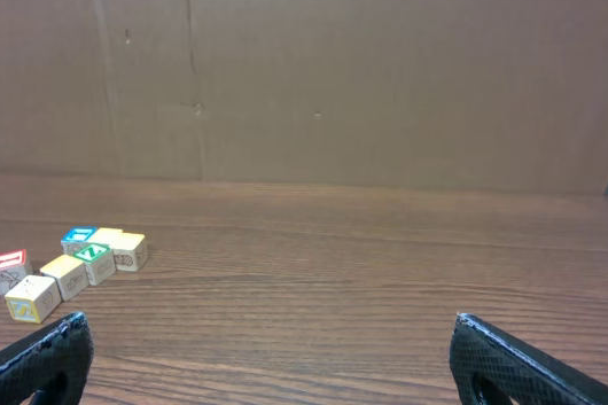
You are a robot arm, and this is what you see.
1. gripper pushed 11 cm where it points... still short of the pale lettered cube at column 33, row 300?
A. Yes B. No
A. Yes
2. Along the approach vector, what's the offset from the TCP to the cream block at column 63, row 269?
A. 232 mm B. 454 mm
A. 232 mm
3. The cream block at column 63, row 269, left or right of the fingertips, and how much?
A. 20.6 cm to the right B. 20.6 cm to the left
B. 20.6 cm to the left
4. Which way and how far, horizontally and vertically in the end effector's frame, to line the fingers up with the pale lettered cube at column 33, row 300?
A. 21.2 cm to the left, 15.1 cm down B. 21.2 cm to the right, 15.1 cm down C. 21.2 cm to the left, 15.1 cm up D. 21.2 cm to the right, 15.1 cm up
A. 21.2 cm to the left, 15.1 cm down
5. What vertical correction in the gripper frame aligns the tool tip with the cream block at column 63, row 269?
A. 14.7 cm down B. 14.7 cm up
A. 14.7 cm down
